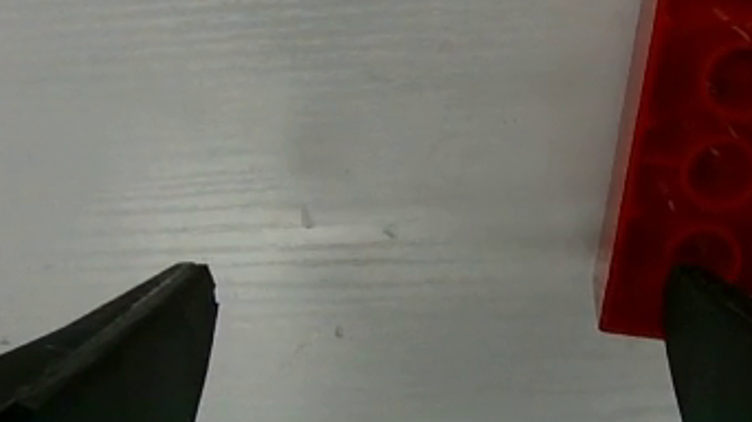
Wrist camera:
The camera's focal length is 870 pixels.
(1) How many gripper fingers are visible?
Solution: There are two gripper fingers visible.
(2) What's the distance between the gripper's fingertips and the flat red lego at (x=733, y=154)? No need to be exact.
Solution: Estimated at 54 mm.
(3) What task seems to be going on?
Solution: The open gripper seems to be reaching down to pick up a red toy brick.
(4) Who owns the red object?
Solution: Can't tell from the photo.
